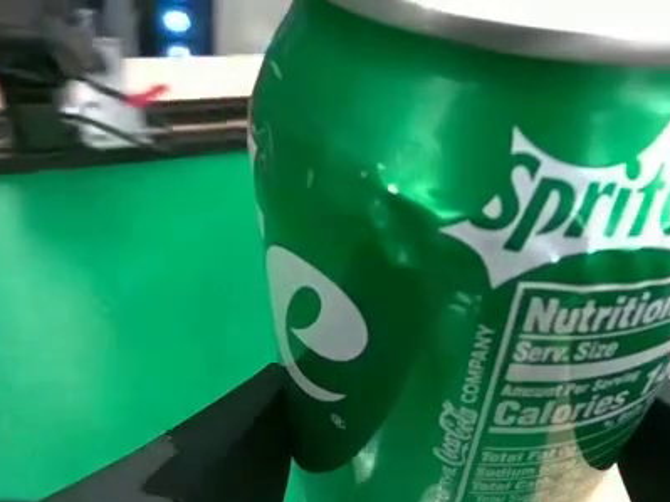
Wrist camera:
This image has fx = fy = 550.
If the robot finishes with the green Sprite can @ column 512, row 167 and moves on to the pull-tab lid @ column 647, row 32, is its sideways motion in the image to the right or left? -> right
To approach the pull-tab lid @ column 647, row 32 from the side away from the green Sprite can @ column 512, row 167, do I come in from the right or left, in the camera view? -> right
